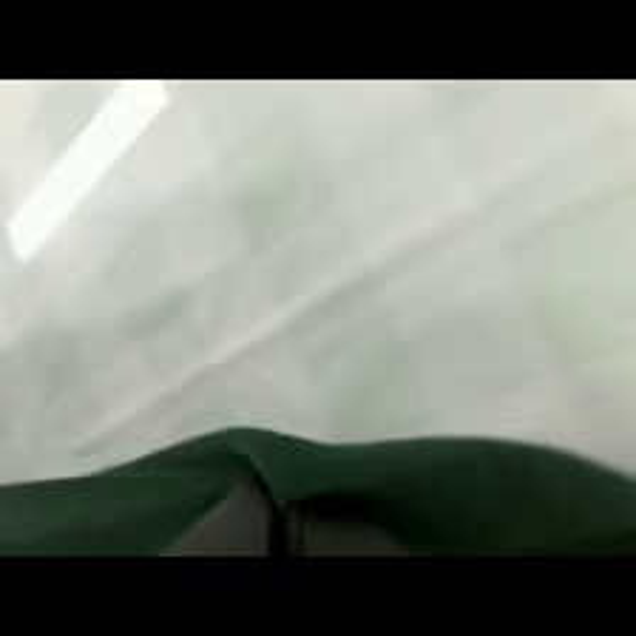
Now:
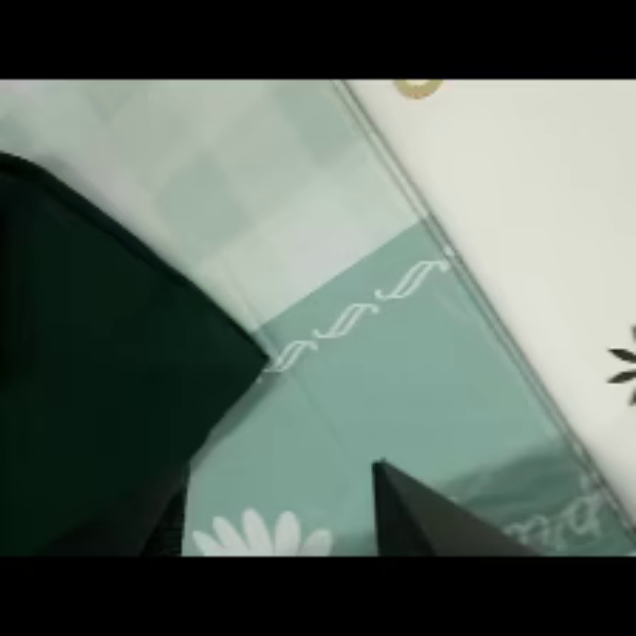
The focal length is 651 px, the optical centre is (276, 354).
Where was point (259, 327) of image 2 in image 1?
out of view
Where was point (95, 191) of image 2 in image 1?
out of view
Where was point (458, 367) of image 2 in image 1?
out of view
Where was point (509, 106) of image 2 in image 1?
out of view
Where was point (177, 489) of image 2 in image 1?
on the gripper
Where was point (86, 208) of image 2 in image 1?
out of view
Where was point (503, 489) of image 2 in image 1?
out of view
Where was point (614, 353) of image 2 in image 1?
out of view
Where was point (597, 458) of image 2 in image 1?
out of view
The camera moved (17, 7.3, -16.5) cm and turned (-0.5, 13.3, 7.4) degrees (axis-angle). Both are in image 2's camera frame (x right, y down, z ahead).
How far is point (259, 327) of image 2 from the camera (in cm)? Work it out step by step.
In image 1: out of view, so can't triangulate
Depth: about 32.2 cm
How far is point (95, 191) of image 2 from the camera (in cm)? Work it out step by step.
In image 1: out of view, so can't triangulate
Depth: about 33.6 cm
